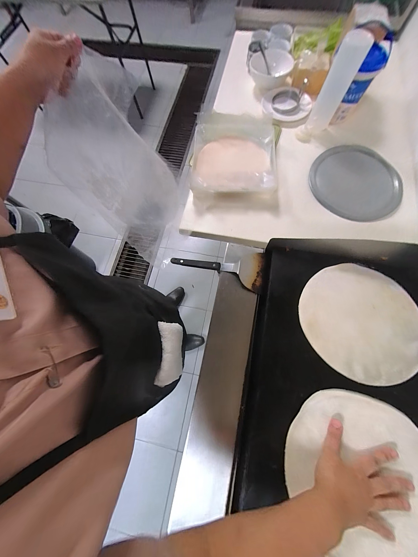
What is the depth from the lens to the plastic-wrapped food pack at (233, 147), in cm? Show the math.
Edges: (192, 157), (275, 157)
Physical span parallel to the image plane ≈ 30.1 cm
Span in the image = 275 - 192 = 83 px
Focal length ≈ 190 px
Depth = focal length × physical span / span in the image = 190 × 30.1 / 83 = 68.9 cm
